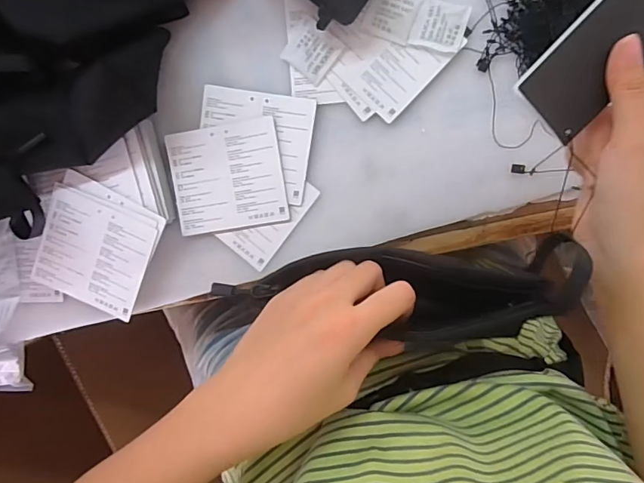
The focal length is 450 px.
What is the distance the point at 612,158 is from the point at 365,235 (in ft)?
0.624

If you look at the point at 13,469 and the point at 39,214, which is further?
the point at 13,469

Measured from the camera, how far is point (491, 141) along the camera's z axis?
0.371 m

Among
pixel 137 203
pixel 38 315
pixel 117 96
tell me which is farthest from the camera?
pixel 38 315

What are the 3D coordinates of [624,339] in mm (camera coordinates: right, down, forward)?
(194, 63, 287)

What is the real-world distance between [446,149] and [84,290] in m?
0.338

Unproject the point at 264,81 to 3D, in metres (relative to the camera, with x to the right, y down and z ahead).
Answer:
(-0.049, -0.136, 0.387)

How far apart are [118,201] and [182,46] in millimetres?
144

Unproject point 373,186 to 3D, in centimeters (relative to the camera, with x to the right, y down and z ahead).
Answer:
(4.4, -4.7, 38.7)

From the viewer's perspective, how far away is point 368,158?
0.384 metres

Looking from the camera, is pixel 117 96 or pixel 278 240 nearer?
pixel 117 96

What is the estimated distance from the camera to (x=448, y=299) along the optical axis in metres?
0.292

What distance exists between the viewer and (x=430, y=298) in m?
0.294

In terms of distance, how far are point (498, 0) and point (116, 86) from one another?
0.303 meters

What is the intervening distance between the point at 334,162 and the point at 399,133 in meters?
0.059

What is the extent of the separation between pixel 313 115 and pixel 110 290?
0.235 meters

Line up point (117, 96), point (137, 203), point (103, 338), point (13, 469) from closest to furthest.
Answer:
point (117, 96)
point (137, 203)
point (103, 338)
point (13, 469)

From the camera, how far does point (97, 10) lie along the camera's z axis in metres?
0.337

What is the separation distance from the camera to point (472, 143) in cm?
37.3

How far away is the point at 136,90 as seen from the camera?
35.0 cm

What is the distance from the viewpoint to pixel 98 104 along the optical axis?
344 mm

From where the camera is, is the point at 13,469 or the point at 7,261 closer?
the point at 7,261

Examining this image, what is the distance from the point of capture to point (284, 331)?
0.246 meters
